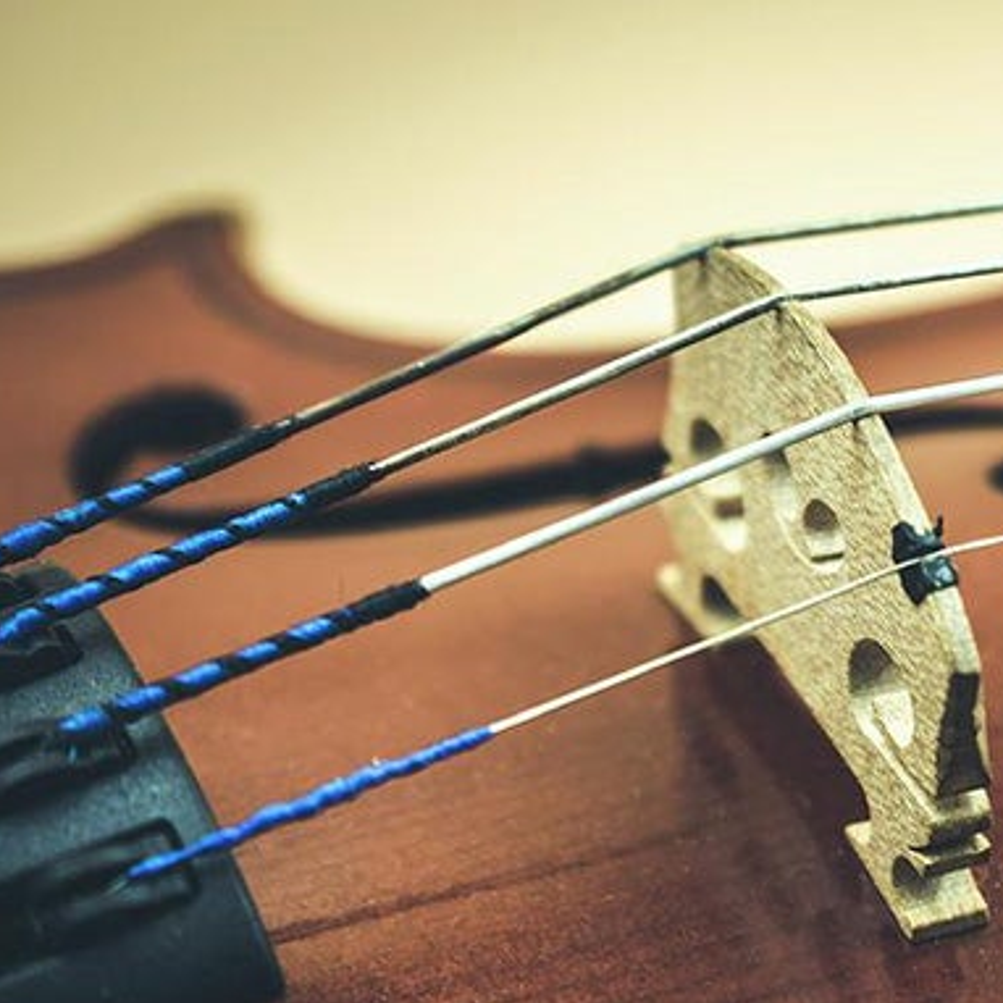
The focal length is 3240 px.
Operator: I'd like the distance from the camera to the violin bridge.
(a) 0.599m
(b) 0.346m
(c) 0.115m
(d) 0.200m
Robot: d
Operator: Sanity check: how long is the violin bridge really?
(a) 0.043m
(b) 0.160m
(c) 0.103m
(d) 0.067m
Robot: a
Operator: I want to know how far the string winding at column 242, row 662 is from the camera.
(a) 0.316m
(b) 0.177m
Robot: b
